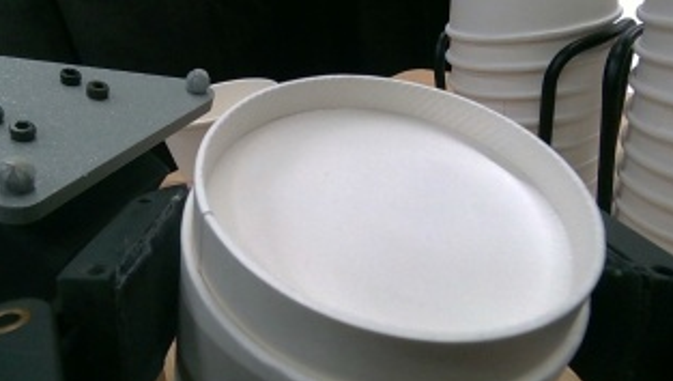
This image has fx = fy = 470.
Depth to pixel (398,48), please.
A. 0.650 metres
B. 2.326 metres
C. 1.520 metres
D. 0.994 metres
C
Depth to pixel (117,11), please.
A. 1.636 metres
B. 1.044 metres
B
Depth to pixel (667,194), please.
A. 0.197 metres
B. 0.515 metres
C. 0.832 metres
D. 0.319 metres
A
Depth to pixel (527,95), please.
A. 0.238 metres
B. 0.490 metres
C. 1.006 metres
A
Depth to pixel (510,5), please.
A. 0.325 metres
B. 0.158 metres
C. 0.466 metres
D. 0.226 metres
D
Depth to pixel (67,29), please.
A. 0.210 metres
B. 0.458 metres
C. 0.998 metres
C
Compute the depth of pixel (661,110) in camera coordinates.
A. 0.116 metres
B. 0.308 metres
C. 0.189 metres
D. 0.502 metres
C
